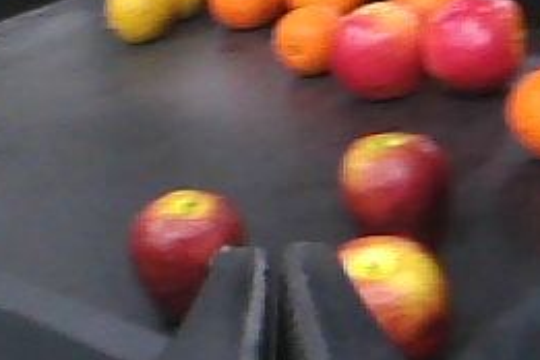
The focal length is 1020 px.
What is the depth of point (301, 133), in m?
0.949
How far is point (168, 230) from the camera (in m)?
0.639
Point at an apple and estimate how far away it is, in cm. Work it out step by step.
Location: (181, 228)
Edge pixels: (143, 284), (220, 194)
Span in pixels = sqrt((220 - 143)^2 + (284 - 194)^2) = 118 px
Actual span: about 7.4 cm
Depth = focal length * actual span / span in pixels = 1020 * 7.4 / 118 = 64.0 cm
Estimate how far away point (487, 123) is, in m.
0.898
